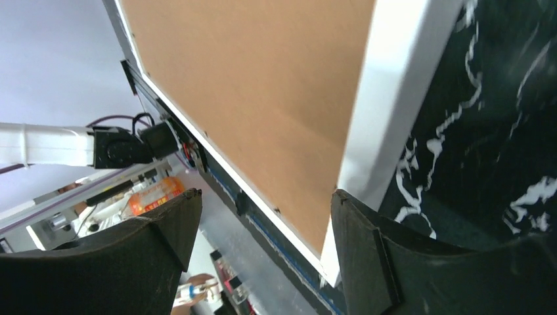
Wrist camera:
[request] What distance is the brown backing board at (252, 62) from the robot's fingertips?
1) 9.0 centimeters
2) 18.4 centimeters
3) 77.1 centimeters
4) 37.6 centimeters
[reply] 1
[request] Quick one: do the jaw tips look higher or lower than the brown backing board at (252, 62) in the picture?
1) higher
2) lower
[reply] 2
